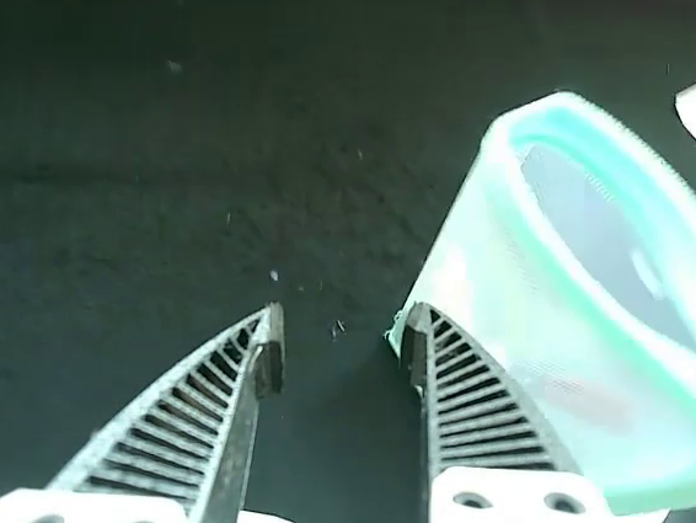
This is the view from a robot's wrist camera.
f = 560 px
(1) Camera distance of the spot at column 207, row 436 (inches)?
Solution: about 3.7 inches
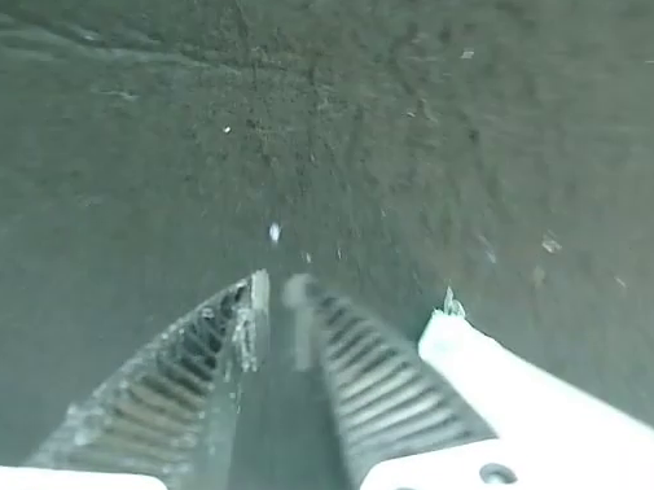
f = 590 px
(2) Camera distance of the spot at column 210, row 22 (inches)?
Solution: about 8.4 inches
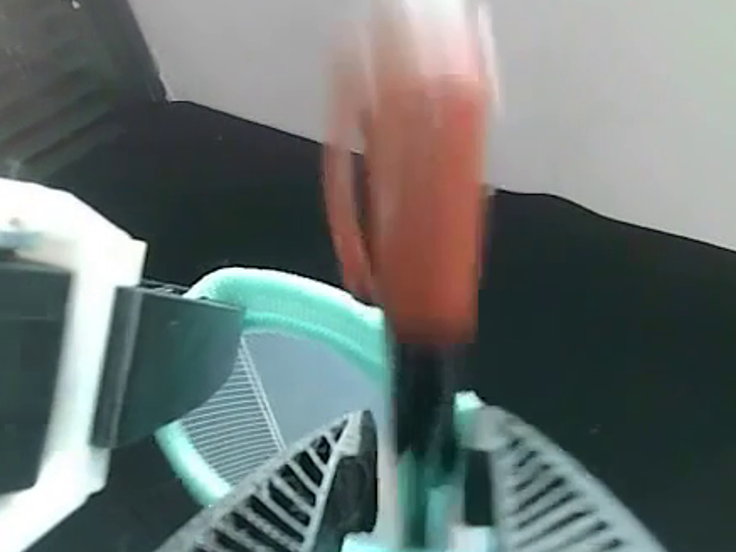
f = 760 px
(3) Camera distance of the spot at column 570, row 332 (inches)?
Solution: about 16.6 inches
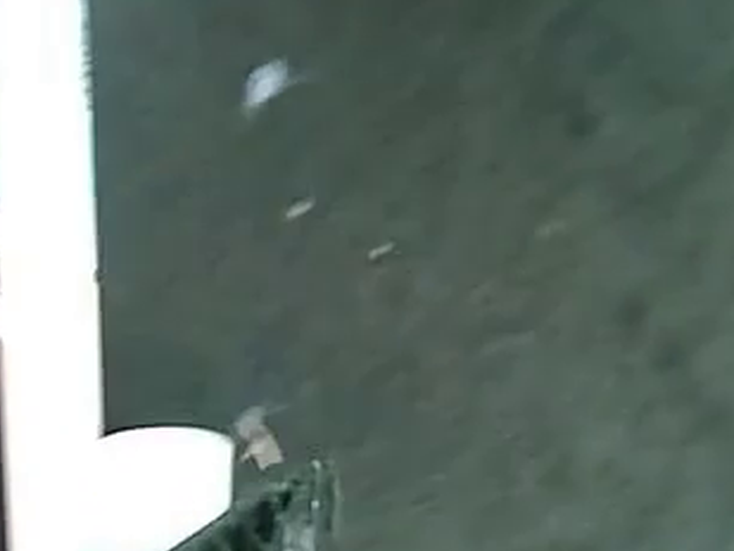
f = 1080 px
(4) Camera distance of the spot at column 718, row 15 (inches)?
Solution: about 7.5 inches
